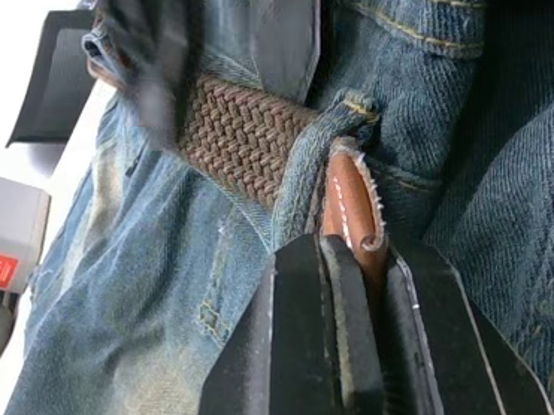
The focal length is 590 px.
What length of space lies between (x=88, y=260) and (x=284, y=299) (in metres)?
0.29

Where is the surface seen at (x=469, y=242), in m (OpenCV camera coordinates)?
(0.036, 0.007, 0.107)

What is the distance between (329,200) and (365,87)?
3.6 cm

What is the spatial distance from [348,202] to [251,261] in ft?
0.34

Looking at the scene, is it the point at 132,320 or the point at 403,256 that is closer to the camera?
the point at 403,256

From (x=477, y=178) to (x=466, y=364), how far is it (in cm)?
6.0

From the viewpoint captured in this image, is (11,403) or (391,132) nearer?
(391,132)

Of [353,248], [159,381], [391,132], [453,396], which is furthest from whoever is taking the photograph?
[159,381]

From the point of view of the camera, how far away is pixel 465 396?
5.8 centimetres

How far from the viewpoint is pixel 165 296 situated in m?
0.24

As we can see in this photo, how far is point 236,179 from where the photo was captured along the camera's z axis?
166mm

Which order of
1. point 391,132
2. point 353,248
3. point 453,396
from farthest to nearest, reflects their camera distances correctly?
point 391,132 > point 353,248 > point 453,396

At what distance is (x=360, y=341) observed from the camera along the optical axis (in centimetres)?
6.6

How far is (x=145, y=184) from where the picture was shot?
0.33m

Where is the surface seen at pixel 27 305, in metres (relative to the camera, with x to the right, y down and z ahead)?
(-0.254, 0.101, 0.623)

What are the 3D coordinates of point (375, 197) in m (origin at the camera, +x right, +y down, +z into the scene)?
(0.015, -0.002, 0.091)

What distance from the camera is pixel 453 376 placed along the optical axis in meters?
0.06

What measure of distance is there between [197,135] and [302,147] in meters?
0.06

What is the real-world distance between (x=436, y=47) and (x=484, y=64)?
1.8 centimetres

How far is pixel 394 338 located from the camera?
0.233ft

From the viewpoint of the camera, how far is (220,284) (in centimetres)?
20.7

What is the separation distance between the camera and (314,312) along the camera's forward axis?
0.220 feet

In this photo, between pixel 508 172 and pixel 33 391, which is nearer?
pixel 508 172
